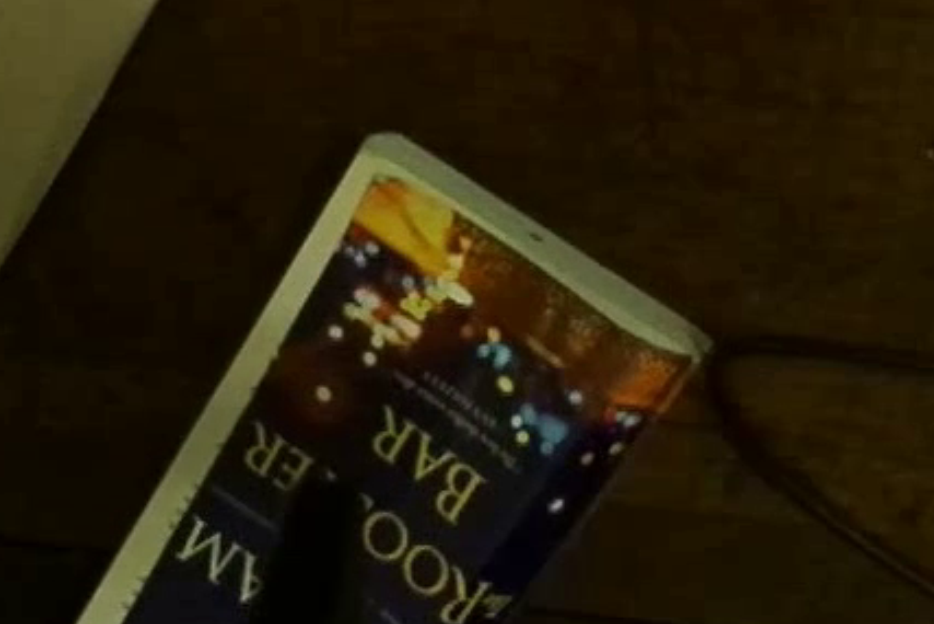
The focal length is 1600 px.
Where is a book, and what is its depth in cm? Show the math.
Position in the image: (407, 430)
Opposite edges: (209, 400), (526, 590)
Apparent span = √((526 - 209)² + (590 - 400)²) = 370 px
Physical span ≈ 10.2 cm
Distance = focal length · physical span / apparent span = 1600 · 10.2 / 370 = 44.1 cm
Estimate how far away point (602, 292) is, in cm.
42.1
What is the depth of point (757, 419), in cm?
44.9
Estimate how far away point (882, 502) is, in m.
0.452
